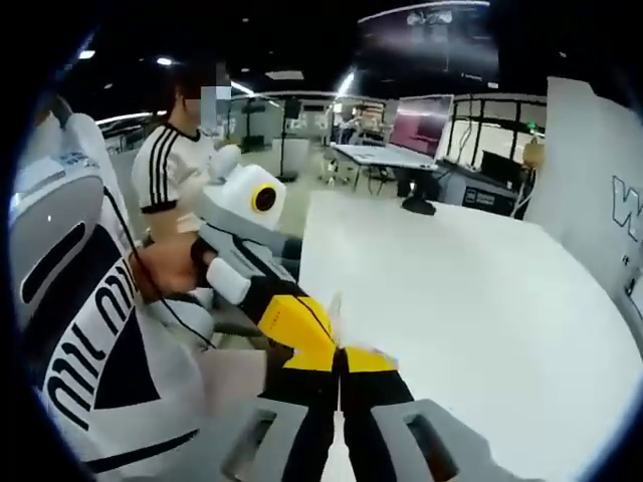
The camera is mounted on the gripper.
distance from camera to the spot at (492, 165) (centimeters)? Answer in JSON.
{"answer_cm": 258.7}

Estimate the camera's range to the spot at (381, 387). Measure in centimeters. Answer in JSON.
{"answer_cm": 6.8}

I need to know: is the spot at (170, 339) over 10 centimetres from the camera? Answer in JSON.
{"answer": true}

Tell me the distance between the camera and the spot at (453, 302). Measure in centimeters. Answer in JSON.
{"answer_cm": 26.9}

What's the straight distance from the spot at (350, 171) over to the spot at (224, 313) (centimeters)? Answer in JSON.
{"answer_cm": 428.8}

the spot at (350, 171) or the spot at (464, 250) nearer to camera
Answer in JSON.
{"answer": "spot at (464, 250)"}

